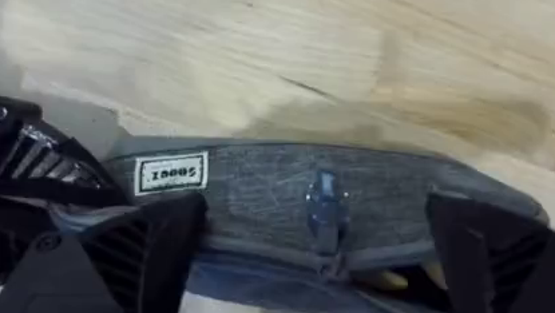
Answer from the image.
Checking: how far is the point at 90,169 from my camera right now? Give it in m. 0.227 m
Checking: how far is the point at 282,179 from my camera right now? Give it in m. 0.237 m
Checking: how far is the point at 0,62 from my camera right now? Give it in m. 0.296 m
Checking: how far is the point at 278,205 from my camera right now? Give it in m. 0.233 m
